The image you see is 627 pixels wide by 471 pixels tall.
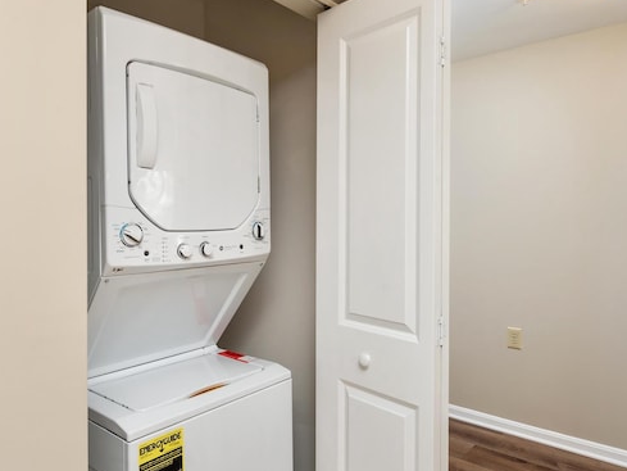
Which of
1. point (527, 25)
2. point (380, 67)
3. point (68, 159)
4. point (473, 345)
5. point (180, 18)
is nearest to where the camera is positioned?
point (68, 159)

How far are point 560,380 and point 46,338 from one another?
2.84 m

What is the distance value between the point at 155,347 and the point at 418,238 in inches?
36.5

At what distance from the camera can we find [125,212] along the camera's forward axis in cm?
118

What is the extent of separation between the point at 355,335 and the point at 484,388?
1937mm

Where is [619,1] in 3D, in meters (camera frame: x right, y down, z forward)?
(1.48, -1.13, 2.29)

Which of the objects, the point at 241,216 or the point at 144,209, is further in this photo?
the point at 241,216

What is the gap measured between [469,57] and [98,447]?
2968mm

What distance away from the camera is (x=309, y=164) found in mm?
1789

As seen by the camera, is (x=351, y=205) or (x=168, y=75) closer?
(x=168, y=75)

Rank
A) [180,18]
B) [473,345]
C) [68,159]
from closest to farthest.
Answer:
1. [68,159]
2. [180,18]
3. [473,345]

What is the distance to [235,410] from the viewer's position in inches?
53.6

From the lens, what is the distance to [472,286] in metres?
3.07

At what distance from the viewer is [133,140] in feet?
3.95

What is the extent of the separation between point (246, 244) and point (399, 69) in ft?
2.39

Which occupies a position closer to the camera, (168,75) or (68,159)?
(68,159)

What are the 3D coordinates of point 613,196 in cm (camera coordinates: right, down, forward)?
(164, -21, 258)

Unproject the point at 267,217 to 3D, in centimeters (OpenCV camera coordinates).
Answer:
(-17, -6, 162)

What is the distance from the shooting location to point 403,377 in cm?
139

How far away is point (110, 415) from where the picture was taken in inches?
45.1

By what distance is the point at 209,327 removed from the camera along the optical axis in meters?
1.68

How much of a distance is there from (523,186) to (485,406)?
1433mm

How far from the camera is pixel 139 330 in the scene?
141 cm
